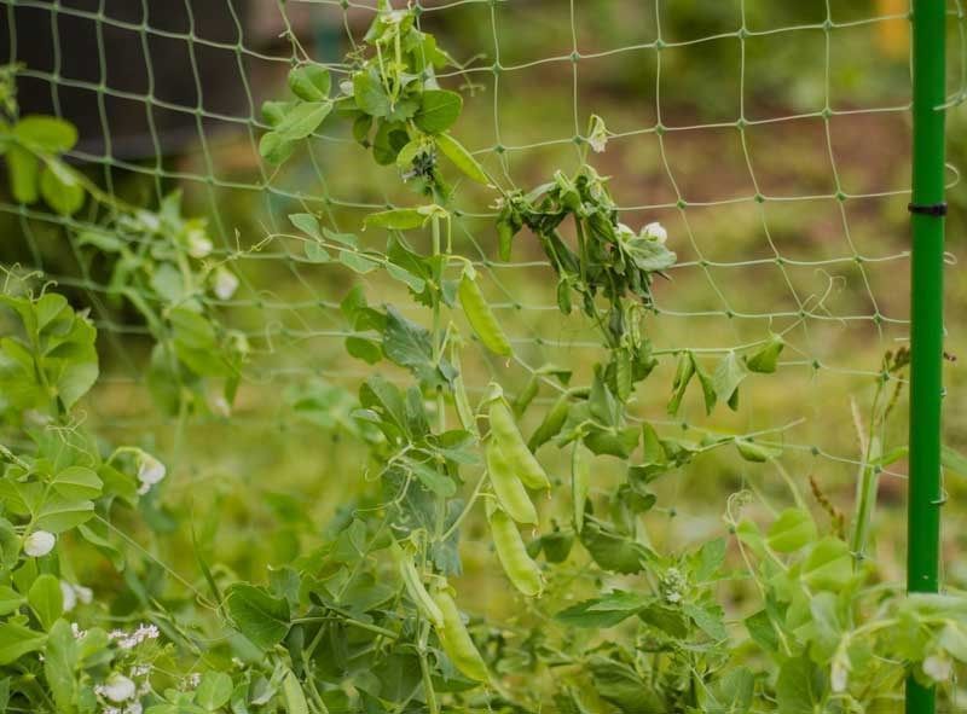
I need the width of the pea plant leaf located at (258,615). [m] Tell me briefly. Around 0.03 m, I'd say.
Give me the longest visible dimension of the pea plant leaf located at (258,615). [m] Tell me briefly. It's 0.05 m long.
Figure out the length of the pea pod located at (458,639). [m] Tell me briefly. Roughly 0.07 m at its longest.
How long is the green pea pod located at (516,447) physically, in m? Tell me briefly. Somewhere around 0.07 m.
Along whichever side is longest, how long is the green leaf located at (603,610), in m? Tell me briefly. Around 0.07 m, longest side.
